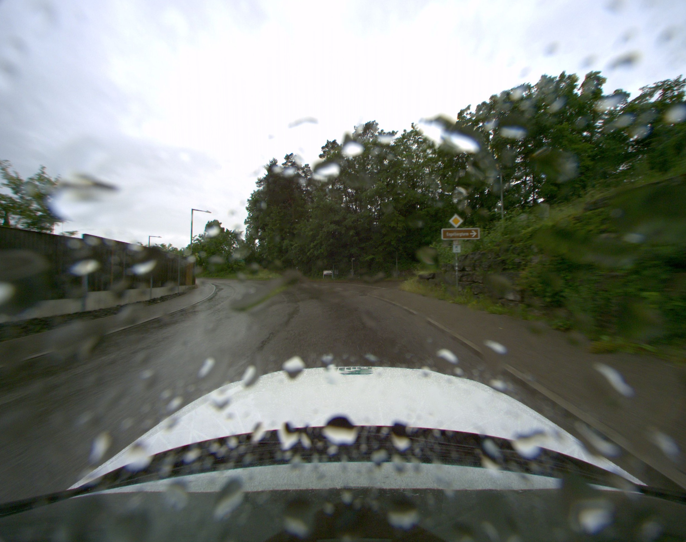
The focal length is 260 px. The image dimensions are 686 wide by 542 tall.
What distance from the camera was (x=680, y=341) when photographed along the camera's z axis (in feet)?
12.1

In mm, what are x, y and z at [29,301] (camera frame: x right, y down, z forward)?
(-9008, 892, 7264)

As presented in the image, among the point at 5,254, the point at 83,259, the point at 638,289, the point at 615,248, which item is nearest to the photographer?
the point at 638,289

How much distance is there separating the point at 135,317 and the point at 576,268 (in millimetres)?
12361

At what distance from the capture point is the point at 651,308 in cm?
394

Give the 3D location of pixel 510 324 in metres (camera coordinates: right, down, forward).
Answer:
(3.95, 1.32, 6.26)

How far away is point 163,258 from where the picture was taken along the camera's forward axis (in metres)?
14.4

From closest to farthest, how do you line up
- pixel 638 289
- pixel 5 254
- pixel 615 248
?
1. pixel 638 289
2. pixel 615 248
3. pixel 5 254

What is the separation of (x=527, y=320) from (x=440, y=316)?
212 cm

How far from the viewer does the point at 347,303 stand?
11279 millimetres

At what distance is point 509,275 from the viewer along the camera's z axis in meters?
7.79

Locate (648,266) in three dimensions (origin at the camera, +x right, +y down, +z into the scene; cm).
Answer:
(503, -5, 429)

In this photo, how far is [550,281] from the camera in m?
5.98

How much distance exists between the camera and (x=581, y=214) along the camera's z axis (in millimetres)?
5984

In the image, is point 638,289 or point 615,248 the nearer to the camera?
point 638,289

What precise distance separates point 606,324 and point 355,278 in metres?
25.8

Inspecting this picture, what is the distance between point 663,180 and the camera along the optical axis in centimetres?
468

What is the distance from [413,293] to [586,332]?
9142 mm

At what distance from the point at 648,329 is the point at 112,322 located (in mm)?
12261

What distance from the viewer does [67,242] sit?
8307mm

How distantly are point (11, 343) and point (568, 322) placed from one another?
38.3ft

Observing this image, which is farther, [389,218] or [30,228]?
[389,218]

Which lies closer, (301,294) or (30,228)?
(30,228)
